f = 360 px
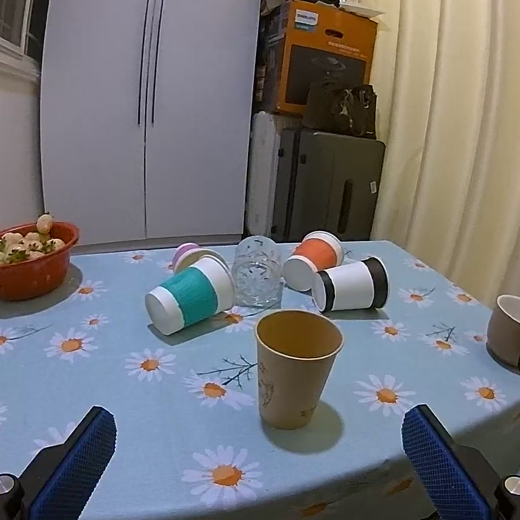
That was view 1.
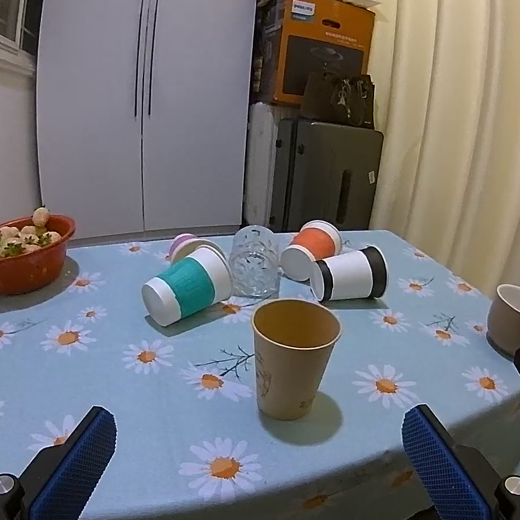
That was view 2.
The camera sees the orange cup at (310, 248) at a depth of 0.51 meters.
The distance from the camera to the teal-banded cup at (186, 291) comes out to 0.39 meters.
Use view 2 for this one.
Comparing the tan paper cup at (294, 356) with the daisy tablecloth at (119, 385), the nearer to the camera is the tan paper cup.
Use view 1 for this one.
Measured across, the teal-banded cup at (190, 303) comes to 0.06 meters.
